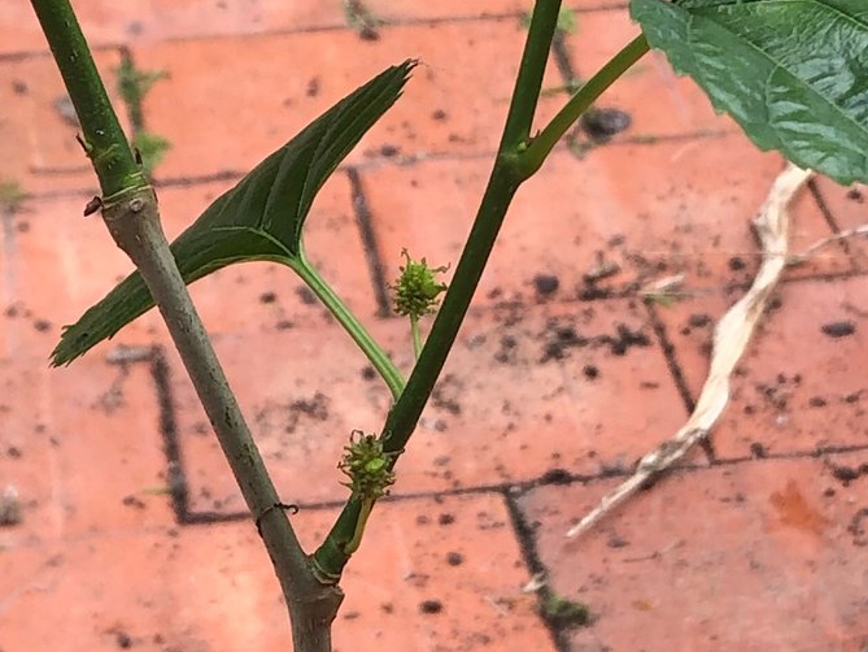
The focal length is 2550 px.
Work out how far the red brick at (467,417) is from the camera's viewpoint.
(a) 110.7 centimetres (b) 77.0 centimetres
a

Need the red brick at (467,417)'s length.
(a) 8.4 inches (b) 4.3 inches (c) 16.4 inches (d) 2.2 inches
a

